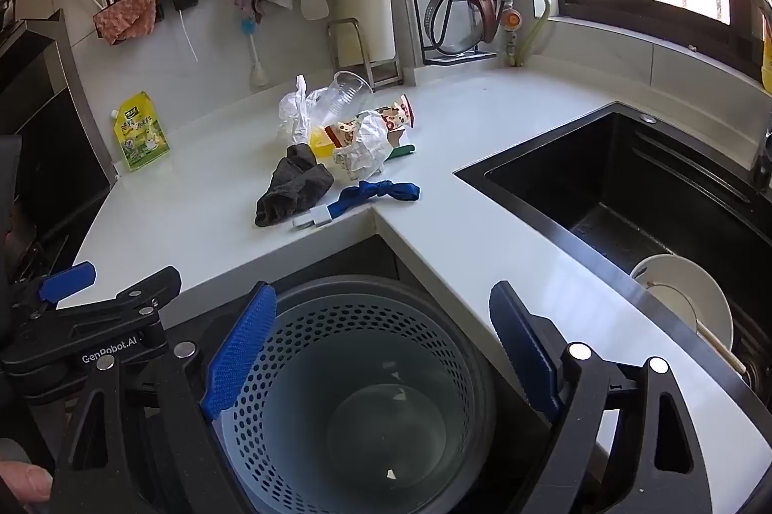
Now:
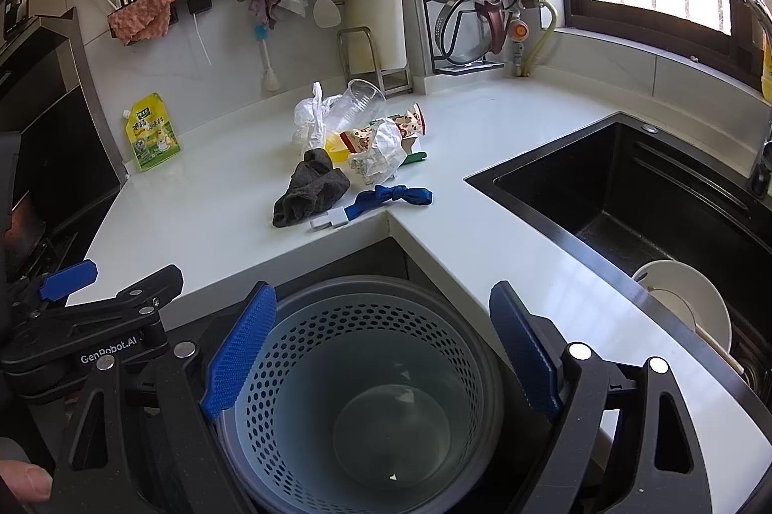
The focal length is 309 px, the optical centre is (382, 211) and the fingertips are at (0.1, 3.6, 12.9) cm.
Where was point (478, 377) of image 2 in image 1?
[469, 378]
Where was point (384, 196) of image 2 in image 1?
[369, 192]
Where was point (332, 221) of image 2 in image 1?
[314, 220]
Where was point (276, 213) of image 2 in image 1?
[258, 212]
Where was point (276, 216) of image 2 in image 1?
[258, 215]
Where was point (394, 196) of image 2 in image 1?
[379, 191]
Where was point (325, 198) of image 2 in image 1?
[308, 195]
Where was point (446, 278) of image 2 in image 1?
[432, 278]
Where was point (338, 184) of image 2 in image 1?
[320, 181]
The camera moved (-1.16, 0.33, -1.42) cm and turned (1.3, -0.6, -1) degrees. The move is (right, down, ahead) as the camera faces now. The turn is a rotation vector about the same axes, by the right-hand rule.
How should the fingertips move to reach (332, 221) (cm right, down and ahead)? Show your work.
Same point in image 1: (314, 220)
Lens distortion: small
Corrected for the turn = (314, 220) rotated by (-1.3, 0.6, 1) degrees = (317, 226)
Shift in x = 317 - 332 = -15 px
Pixels from centre = 317 - 382 = -65 px
Depth = (focal length * move right - pixels from centre * move ahead) / shift = (309 * (-1.16) - (-65) * (-1.42)) / (-15) = (-358.44 - 92.3) / (-15) = -450.74 / (-15) = 30.0 cm
Right of the camera = (x - centre x) * depth / focal length = (332 - 382) * 30.0 / 309 = -4.9 cm
Down from the camera = (y - centre y) * depth / focal length = (221 - 211) * 30.0 / 309 = 1.0 cm
Offset = (right, down, depth) - fingertips = (-4.9, 1.0, 30.0) - (0.1, 3.6, 12.9) = (-5.0, -2.6, 17.1) cm
Between the fingers? no
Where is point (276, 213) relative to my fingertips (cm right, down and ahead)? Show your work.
Same point in image 1: (258, 212)
Lens distortion: too large to triangulate
Depth ~ 32.9 cm
Right of the camera ~ -11.8 cm
Down from the camera ~ 0.2 cm
Offset = (right, down, depth) - fingertips = (-11.8, 0.2, 32.9) - (0.1, 3.6, 12.9) = (-11.9, -3.4, 20.0) cm
Between the fingers? no
